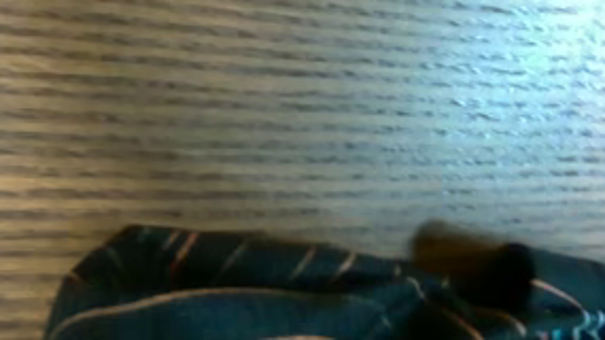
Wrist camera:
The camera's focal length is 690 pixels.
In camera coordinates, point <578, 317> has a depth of 11.5 centimetres.
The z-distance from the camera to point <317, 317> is 9.0 centimetres.
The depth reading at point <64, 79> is 7.7 centimetres.
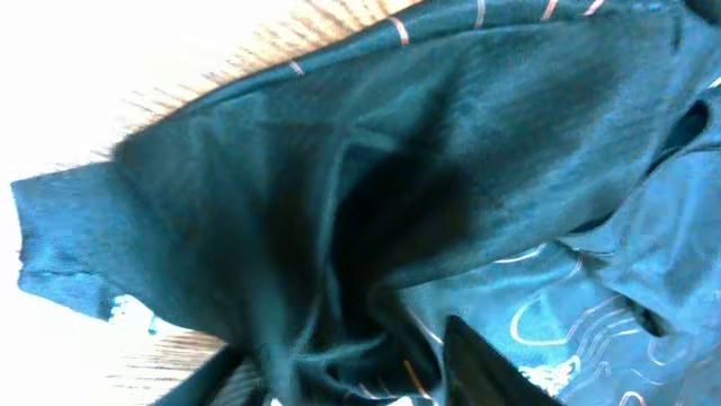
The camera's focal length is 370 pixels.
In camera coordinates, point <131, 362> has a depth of 8.3 centimetres.
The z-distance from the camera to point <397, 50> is 8.0 centimetres.
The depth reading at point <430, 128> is 8.7 centimetres.
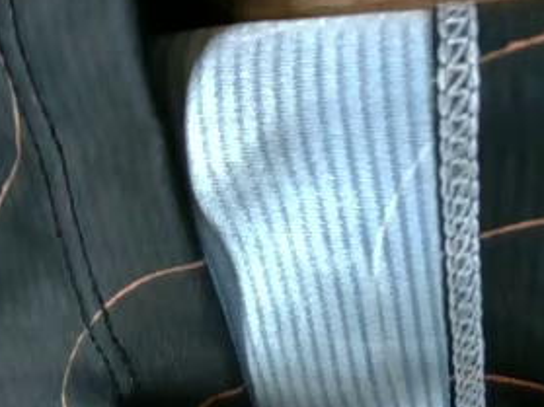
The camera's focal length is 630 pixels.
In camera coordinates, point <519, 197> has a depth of 7.1 centimetres.
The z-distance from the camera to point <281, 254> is 8.0 centimetres.
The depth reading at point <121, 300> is 8.9 centimetres.
